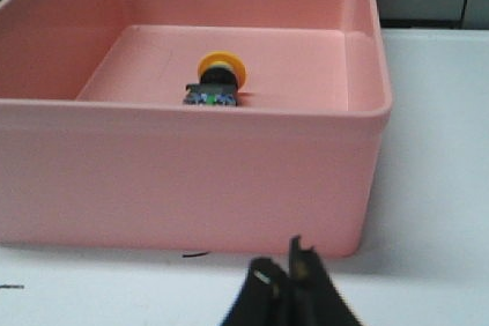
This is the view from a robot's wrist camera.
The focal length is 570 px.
**Question:** How far must I push the gripper forward so the fingertips line up with the pink bin seen at column 50, row 111?
[1] 0.090 m
[2] 0.157 m
**Answer:** [2] 0.157 m

**Question:** Tell me if the pink bin seen at column 50, row 111 is further right than the fingers.
[1] No
[2] Yes
**Answer:** [1] No

